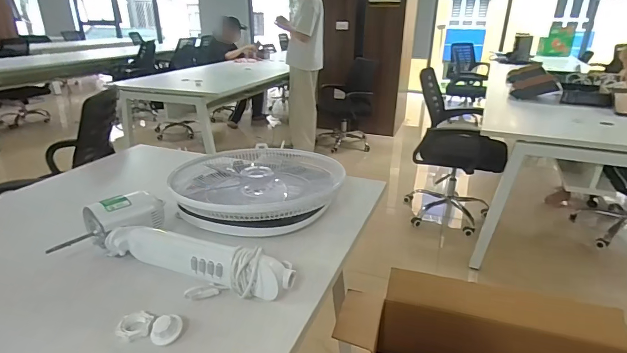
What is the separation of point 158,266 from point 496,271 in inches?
87.23

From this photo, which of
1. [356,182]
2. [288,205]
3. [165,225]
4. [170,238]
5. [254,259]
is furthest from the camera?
[356,182]

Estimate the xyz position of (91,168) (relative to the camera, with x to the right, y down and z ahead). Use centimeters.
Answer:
(-87.7, -3.2, 149.8)

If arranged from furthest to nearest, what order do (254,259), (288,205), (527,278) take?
(527,278) → (288,205) → (254,259)

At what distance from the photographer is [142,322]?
0.63m

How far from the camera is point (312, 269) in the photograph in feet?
2.53

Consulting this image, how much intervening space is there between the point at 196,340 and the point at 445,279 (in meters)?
0.84

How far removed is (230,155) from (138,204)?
1.459 ft

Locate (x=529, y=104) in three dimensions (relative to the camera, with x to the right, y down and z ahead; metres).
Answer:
(1.442, -0.480, 2.555)

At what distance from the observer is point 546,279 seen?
7.470ft

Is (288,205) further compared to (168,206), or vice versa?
(168,206)

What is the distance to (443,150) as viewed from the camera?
2428 millimetres

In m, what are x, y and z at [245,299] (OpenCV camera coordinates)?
(-0.124, 0.222, 0.681)

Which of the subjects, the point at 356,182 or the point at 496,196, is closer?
the point at 356,182

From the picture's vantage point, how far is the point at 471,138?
2306mm

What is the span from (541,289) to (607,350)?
4.217 feet

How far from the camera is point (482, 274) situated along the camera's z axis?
2.09m

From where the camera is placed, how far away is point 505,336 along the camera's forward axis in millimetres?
1101

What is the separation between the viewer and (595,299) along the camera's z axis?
1.92 metres

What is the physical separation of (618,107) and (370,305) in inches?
80.83

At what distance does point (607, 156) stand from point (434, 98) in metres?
1.06

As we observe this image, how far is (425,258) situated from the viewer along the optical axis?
2.60m
